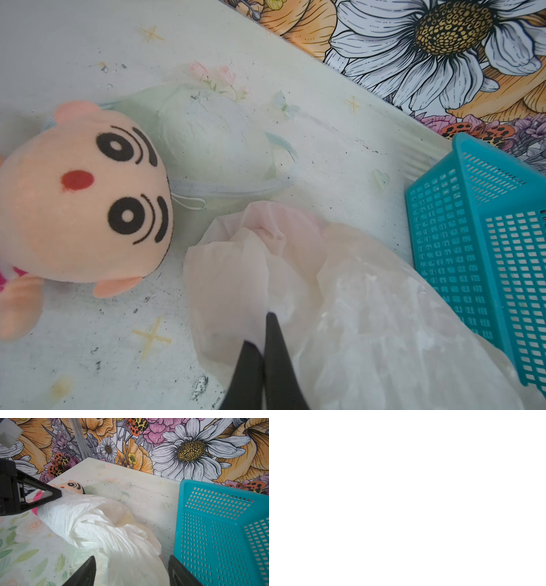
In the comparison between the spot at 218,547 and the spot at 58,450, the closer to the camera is the spot at 218,547.
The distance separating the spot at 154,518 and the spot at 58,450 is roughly 610 millimetres.
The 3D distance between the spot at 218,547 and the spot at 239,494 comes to 165 millimetres.
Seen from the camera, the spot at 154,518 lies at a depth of 357 millimetres.
